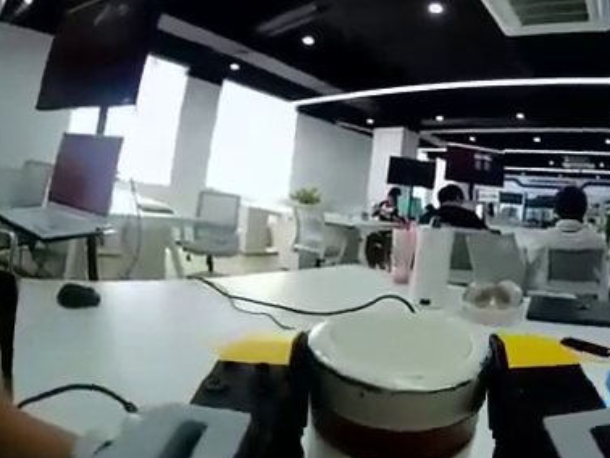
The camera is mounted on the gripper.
<question>I want to know how far the spot at pixel (234, 84) is from the camera. Answer in meters. Format: JSON</question>
<answer>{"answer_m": 5.21}</answer>
<question>Can you tell me whether the spot at pixel (296, 113) or the spot at pixel (241, 65) is closer to the camera? Format: JSON</question>
<answer>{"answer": "spot at pixel (241, 65)"}</answer>
<question>Work out how far the spot at pixel (349, 394) is from the camera's viewpoint. Answer in meters. Format: JSON</question>
<answer>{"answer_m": 0.08}</answer>
<question>Camera-wise, the spot at pixel (433, 57) or the spot at pixel (200, 183), which is closer? Format: JSON</question>
<answer>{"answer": "spot at pixel (433, 57)"}</answer>
<question>what is distance of the spot at pixel (199, 84) to the camera
Answer in meters. Format: JSON</question>
<answer>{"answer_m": 4.75}</answer>
<question>In the actual world, the spot at pixel (234, 84) is how far from the spot at pixel (296, 113)? Answer in meters. Format: JSON</question>
<answer>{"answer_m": 1.40}</answer>
